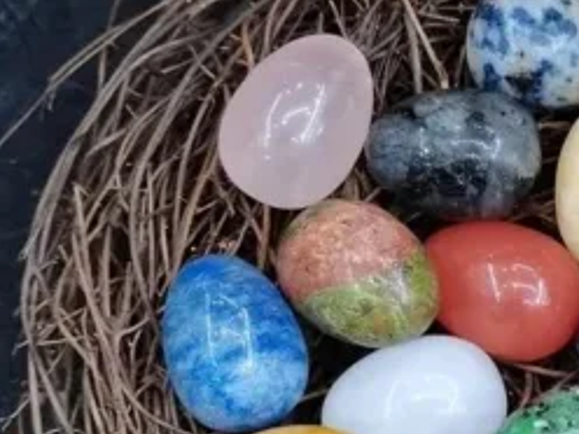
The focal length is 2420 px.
Jaw opening for the blue apatite egg at [232, 346]? -> roughly 0.022 m
Camera-to-white quartz egg at [421, 404] range? -> roughly 0.389 m
camera to the blue apatite egg at [232, 346] distance pls -> roughly 0.384 m
